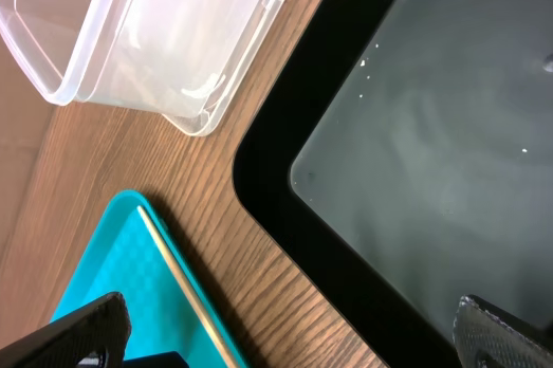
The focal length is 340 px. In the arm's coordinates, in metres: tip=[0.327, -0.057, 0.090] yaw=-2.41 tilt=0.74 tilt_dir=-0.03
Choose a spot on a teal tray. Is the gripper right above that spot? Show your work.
Teal tray: at (122, 267)
Spot straight below the gripper: (397, 263)
Offset right in the image ≈ -0.261 m
Offset up in the image ≈ -0.029 m
Image right, in the arm's axes = (cos(yaw), sin(yaw)) = (cos(-2.41), sin(-2.41)) = (-0.744, -0.668)
Image up, in the arm's axes = (-sin(yaw), cos(yaw)) = (0.668, -0.744)
Move = offset right · image right + offset up · image up = -0.261 · (-0.744, -0.668) + (-0.029) · (0.668, -0.744) = (0.175, 0.196) m
New position = tip + move = (0.327, -0.057) + (0.175, 0.196) = (0.502, 0.139) m
Length of the move = √(0.175² + 0.196²) = 0.263 m
Lined up (within 0.02 m)? 0.263 ≥ 0.02, so no
